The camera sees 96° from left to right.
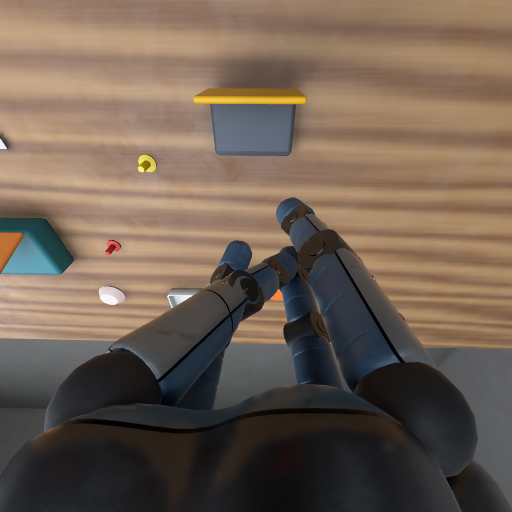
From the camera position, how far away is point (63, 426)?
0.110 ft

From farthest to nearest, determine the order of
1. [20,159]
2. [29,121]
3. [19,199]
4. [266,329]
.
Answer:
[266,329], [19,199], [20,159], [29,121]

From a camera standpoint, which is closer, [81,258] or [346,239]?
[346,239]

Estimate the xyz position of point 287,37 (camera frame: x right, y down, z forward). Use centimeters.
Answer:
(3.3, -22.7, 23.7)

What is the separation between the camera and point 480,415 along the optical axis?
1.777 m

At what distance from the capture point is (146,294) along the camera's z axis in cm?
51.7

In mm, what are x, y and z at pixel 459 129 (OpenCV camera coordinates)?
(258, -160, 289)

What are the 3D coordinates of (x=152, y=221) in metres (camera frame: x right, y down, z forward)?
(-0.176, -0.059, 0.389)

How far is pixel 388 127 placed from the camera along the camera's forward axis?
0.289m

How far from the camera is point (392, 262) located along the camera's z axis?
438 millimetres

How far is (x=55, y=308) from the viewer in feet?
1.836

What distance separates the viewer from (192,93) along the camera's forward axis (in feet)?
0.887

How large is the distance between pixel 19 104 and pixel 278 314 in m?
0.551

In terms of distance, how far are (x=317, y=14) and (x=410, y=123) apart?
163 mm

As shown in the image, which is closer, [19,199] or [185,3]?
[185,3]

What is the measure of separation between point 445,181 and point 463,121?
79mm

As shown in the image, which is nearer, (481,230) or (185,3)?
(185,3)

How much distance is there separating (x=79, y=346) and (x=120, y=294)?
7.584 ft

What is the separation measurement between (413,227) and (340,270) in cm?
40.2

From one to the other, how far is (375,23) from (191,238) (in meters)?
0.360

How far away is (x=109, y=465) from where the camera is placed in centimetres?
3.0

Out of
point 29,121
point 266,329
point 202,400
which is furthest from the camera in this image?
point 266,329

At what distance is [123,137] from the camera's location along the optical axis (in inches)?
11.95
